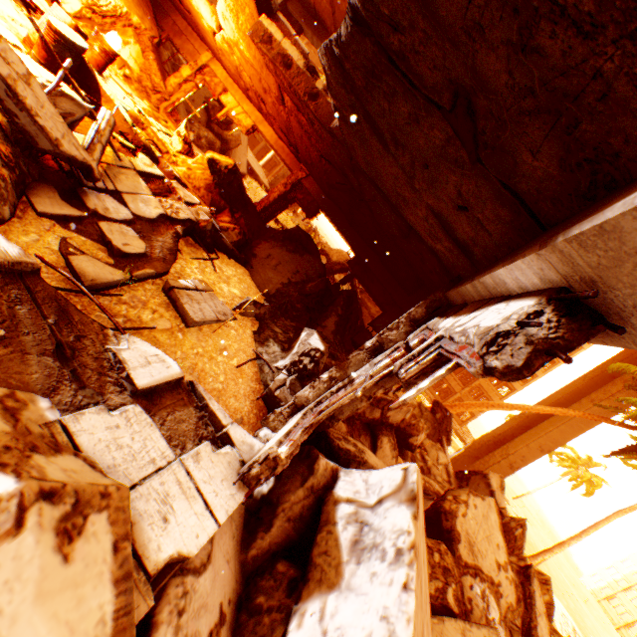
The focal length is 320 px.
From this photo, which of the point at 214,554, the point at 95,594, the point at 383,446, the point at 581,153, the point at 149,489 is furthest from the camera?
the point at 383,446

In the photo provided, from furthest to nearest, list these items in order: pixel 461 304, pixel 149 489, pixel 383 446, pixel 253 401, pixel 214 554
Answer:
pixel 383 446, pixel 253 401, pixel 461 304, pixel 214 554, pixel 149 489

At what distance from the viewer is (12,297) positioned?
208 centimetres

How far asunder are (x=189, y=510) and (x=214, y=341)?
2.47 m

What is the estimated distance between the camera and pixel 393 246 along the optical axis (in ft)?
22.3

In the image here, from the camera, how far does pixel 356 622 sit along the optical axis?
7.35ft

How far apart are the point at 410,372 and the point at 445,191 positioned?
1.27m

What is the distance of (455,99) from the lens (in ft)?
4.92

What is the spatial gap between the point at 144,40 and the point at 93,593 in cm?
1301

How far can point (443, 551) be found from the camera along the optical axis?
15.8 feet

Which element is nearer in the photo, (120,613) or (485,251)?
(120,613)

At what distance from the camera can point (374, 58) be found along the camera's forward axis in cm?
187

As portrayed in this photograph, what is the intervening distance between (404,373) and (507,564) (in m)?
6.24

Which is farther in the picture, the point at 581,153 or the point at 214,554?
the point at 214,554

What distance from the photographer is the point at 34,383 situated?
185cm

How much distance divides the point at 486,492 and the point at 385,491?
787 cm

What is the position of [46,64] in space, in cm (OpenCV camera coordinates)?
(-431, -402, 504)

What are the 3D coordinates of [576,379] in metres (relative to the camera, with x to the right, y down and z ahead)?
(17.66, 4.19, 21.78)

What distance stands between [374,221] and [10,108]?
5.61m

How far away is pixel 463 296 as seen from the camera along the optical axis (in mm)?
2664

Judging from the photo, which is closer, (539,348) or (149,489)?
(539,348)

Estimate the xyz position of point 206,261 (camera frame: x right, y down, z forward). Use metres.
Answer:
(-1.90, -0.97, 5.40)

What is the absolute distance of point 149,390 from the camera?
8.17 ft
